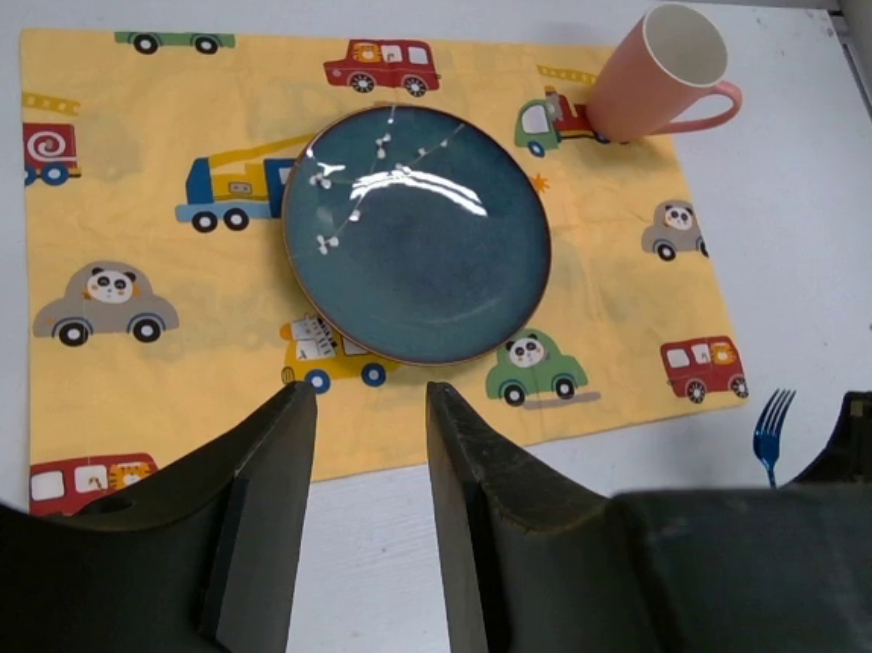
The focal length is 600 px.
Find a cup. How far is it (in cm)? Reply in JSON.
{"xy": [650, 87], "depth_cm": 48.3}
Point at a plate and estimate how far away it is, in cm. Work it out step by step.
Location: (418, 242)
Edges: (317, 137), (513, 333)
Span in the image = √((513 − 317)² + (333 − 137)²) = 277 px
Actual span ≈ 21.3 cm
Depth = focal length × actual span / span in the image = 600 × 21.3 / 277 = 46.1 cm
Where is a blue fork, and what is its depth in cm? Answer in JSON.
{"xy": [775, 410], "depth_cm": 52.1}
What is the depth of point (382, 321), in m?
0.44
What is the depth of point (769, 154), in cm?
61.0
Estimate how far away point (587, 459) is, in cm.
46.9
